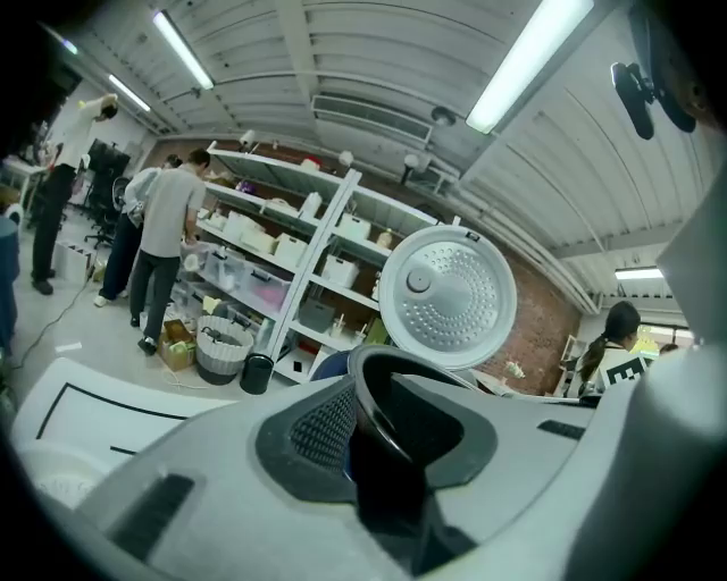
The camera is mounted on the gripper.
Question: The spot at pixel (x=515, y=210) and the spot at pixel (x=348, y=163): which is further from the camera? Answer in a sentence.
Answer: Ranking the spot at pixel (x=515, y=210) and the spot at pixel (x=348, y=163) by depth, the farther comes out as the spot at pixel (x=515, y=210).

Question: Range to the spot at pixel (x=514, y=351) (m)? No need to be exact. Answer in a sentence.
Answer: From the look of it, the spot at pixel (x=514, y=351) is 2.1 meters from the camera.

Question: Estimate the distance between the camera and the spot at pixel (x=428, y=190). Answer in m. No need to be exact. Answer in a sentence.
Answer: The camera depth at the spot at pixel (x=428, y=190) is 1.8 meters.

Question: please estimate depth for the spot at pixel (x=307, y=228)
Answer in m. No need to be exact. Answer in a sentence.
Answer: The distance from the camera to the spot at pixel (x=307, y=228) is 1.5 meters.

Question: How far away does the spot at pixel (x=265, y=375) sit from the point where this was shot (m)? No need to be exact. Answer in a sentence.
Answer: The spot at pixel (x=265, y=375) is at a depth of 1.0 meters.

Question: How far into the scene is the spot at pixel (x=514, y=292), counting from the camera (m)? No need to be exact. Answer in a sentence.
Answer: The distance between the lens and the spot at pixel (x=514, y=292) is 0.3 meters.

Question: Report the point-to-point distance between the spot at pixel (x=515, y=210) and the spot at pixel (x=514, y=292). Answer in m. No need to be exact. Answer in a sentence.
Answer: In the real scene, the spot at pixel (x=515, y=210) and the spot at pixel (x=514, y=292) are separated by 2.5 meters, point to point.

